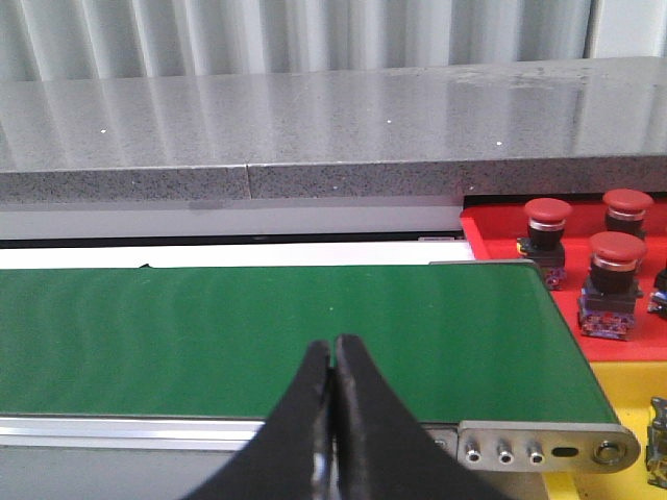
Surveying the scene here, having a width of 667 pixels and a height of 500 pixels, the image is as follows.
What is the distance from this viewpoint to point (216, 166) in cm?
52.8

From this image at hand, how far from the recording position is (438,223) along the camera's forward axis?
55.4 centimetres

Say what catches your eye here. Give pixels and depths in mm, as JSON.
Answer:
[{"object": "red tray", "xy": [500, 230], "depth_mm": 536}]

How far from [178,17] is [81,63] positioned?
24.3cm

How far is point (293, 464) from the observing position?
2.69 inches

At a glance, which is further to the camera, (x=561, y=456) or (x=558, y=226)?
(x=558, y=226)

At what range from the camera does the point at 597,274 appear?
373mm

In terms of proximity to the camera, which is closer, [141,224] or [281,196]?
[281,196]

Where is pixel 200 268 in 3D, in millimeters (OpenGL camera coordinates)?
(-103, -22, -386)

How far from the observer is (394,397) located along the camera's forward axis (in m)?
0.09

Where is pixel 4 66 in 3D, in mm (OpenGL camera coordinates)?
(-717, 373, -1107)

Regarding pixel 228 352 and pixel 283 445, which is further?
pixel 228 352

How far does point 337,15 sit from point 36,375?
946mm

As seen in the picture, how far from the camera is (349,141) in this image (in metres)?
0.58

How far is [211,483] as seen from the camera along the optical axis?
6.4cm

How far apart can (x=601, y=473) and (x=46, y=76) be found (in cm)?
124.3

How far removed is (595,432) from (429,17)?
948 millimetres

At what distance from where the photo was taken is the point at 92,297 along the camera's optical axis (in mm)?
359
